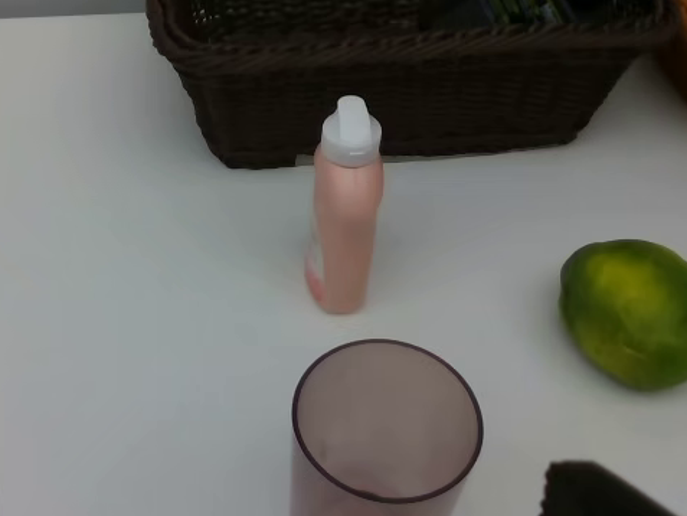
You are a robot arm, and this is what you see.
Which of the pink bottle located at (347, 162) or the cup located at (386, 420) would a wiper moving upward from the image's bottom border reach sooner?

The cup

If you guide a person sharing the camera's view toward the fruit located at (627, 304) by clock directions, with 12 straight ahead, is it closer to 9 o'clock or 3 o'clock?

3 o'clock

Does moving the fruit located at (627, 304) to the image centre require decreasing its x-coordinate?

Yes

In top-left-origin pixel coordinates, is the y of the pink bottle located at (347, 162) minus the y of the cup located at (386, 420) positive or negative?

Negative

